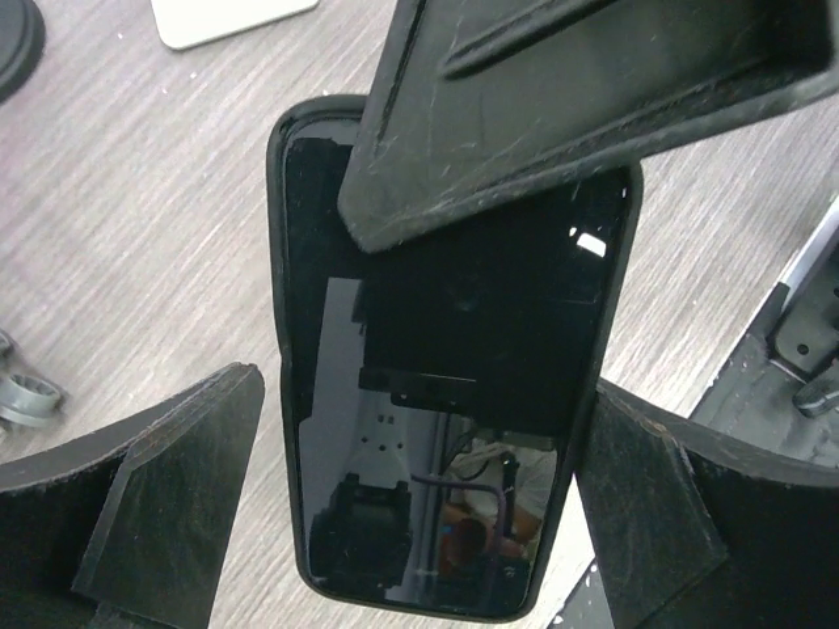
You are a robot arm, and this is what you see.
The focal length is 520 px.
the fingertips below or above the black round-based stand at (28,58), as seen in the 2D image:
Below
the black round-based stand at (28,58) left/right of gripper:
Left
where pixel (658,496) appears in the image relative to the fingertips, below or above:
Below
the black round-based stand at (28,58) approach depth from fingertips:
10.5 in
